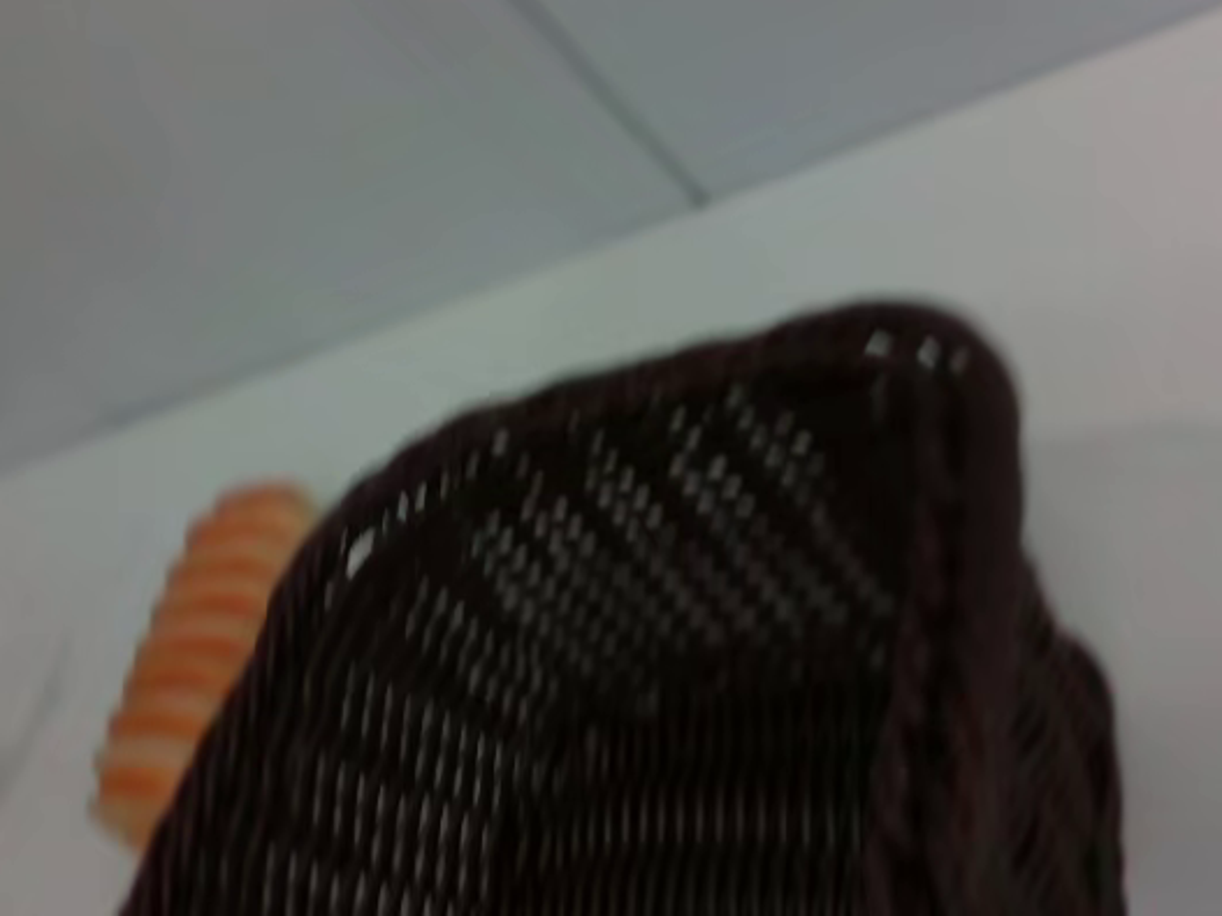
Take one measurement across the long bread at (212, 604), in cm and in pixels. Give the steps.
True size ~ 14.0 cm
Edge pixels: (105, 823), (274, 480)
Apparent size = sqrt((274 - 105)**2 + (823 - 480)**2) = 382 px
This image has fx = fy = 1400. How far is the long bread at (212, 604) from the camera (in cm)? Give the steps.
Distance = focal length * true size / apparent size = 1400 * 14.0 / 382 = 51.3 cm
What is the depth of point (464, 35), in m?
0.469
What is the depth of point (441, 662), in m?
0.389
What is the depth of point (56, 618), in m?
0.680
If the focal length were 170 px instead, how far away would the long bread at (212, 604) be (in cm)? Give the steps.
Distance = focal length * true size / apparent size = 170 * 14.0 / 382 = 6.2 cm
